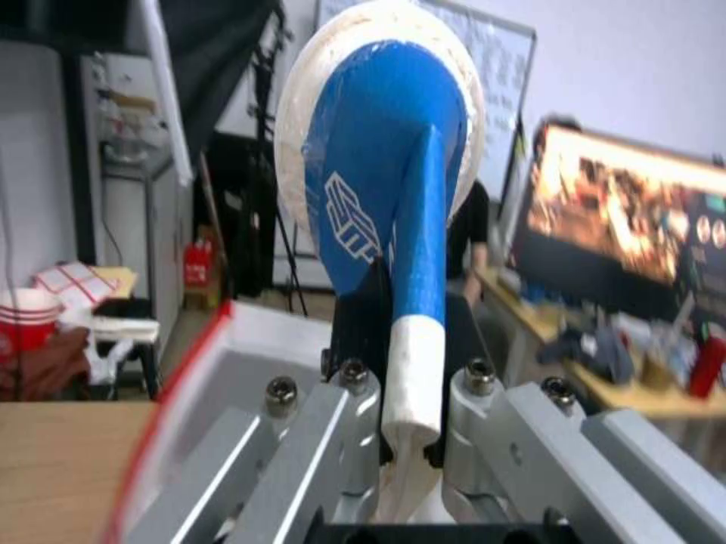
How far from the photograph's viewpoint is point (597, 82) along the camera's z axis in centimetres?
263.9

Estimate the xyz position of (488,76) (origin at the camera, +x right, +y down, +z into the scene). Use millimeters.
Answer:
(825, -973, 2411)

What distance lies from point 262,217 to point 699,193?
6.049ft

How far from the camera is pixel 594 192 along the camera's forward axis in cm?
109.6

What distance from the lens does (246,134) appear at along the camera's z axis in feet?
7.972

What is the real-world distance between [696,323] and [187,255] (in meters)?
2.460

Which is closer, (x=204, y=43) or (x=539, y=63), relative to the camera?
(x=204, y=43)

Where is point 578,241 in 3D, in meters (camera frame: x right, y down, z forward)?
(0.671, -0.073, 1.133)

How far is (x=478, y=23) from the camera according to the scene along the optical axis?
2.294m

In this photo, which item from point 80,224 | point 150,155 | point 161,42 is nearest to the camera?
point 161,42

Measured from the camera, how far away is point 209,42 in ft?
3.248

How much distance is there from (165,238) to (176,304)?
433mm

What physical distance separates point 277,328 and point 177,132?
32.96 inches

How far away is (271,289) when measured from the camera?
2.587m

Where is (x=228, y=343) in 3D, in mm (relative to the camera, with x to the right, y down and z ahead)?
(-104, 41, 282)

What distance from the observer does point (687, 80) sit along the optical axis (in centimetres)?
280.1

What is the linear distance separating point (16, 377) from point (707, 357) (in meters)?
1.676

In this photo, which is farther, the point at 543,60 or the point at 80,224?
the point at 543,60

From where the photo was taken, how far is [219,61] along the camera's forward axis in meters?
1.019

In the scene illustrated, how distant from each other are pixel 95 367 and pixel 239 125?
178.0 centimetres

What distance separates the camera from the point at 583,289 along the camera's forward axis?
3.758 ft

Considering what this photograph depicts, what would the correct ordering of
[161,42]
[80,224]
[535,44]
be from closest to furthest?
[161,42], [80,224], [535,44]

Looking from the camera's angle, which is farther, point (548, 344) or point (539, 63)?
point (539, 63)
